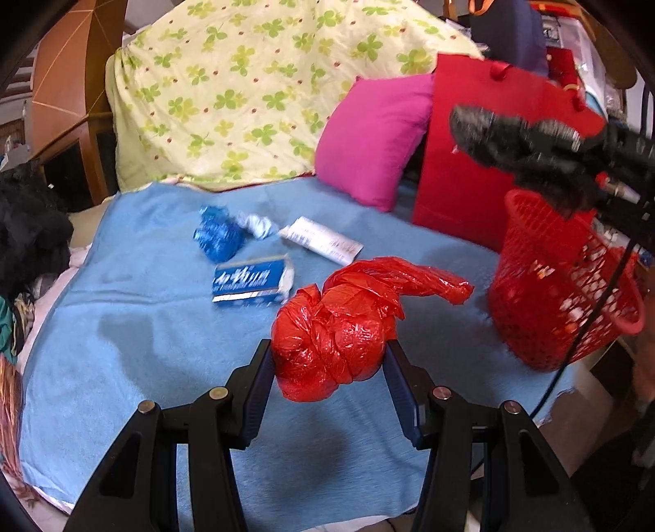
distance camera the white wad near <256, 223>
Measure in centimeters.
Roughly 39.7 cm.
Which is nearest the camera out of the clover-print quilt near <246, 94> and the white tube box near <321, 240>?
The white tube box is nearer the lens.
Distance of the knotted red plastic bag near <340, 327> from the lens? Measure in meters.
Roughly 0.107 m.
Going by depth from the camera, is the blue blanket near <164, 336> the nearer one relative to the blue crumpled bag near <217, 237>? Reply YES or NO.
YES
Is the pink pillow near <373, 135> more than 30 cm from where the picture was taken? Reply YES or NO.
YES
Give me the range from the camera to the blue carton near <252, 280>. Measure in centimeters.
Roughly 26.6 cm.
